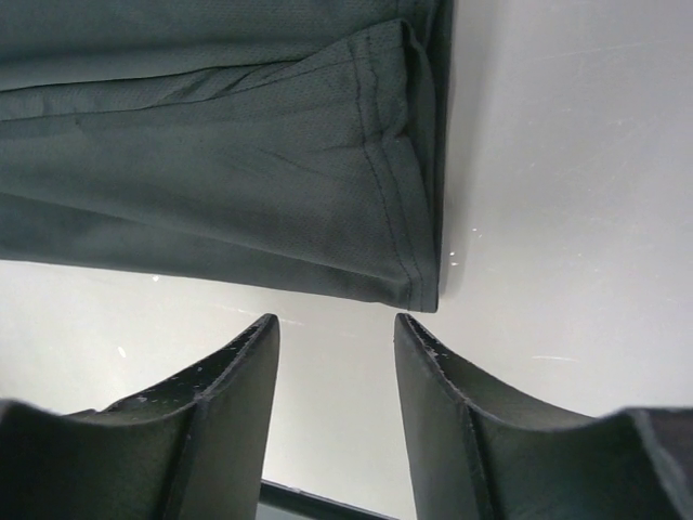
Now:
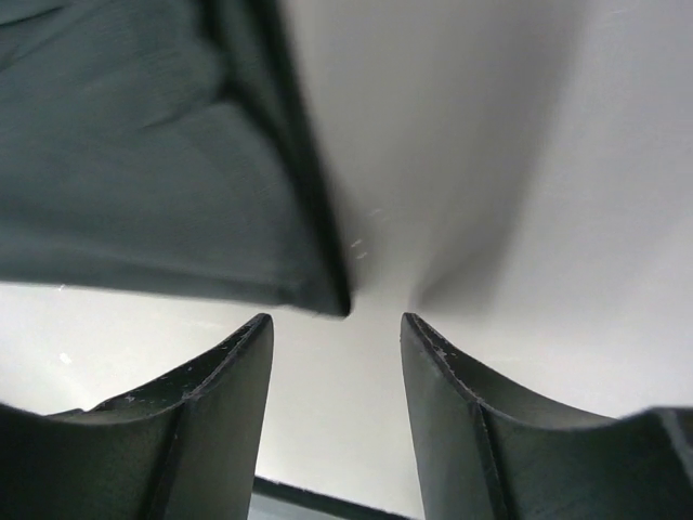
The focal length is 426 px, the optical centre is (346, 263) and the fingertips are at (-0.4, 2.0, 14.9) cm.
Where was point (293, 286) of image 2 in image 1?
[396, 284]
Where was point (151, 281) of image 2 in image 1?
[257, 276]
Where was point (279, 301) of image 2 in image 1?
[377, 299]
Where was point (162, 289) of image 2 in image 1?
[268, 283]
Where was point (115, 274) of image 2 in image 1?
[226, 266]
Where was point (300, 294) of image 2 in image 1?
[399, 293]
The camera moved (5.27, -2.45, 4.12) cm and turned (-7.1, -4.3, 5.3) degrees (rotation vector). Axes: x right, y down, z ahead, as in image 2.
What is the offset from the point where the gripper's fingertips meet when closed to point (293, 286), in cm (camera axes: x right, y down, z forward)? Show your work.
Match in image 1: (396, 284)
Lens distortion: small
With the camera's turn undone = (396, 284) rotated by (7.1, 4.3, -5.3) degrees = (428, 225)
Disparity in x = 428 − 293 = 135 px
Pixels from centre = 428 − 346 = 82 px
Depth = (focal length × move right − pixels from centre × move ahead) / disparity = (426 × 5.27 − 82 × 4.12) / 135 = (2245.02 − 337.84) / 135 = 1907.18 / 135 = 14.1 cm
Right of the camera = (x − centre x) × depth / focal length = (293 − 346) × 14.1 / 426 = -1.8 cm
Down from the camera = (y − centre y) × depth / focal length = (286 − 263) × 14.1 / 426 = 0.8 cm
Offset = (right, down, depth) − fingertips = (-1.8, 0.8, 14.1) − (-0.4, 2.0, 14.9) = (-1.4, -1.2, -0.8) cm
Is that point where the fingertips would close? maybe
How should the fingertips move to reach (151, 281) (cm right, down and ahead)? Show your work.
Match in image 1: (257, 276)
Lens distortion: small
With the camera's turn undone = (257, 276) rotated by (7.1, 4.3, -5.3) degrees = (289, 230)
Disparity in x = 289 − 151 = 138 px
Pixels from centre = 289 − 346 = -57 px
Depth = (focal length × move right − pixels from centre × move ahead) / disparity = (426 × 5.27 − (-57) × 4.12) / 138 = (2245.02 − (-234.84)) / 138 = 2479.86 / 138 = 18.0 cm
Right of the camera = (x − centre x) × depth / focal length = (151 − 346) × 18.0 / 426 = -8.2 cm
Down from the camera = (y − centre y) × depth / focal length = (281 − 263) × 18.0 / 426 = 0.8 cm
Offset = (right, down, depth) − fingertips = (-8.2, 0.8, 18.0) − (-0.4, 2.0, 14.9) = (-7.8, -1.2, 3.1) cm
Is that point where the fingertips would close? no
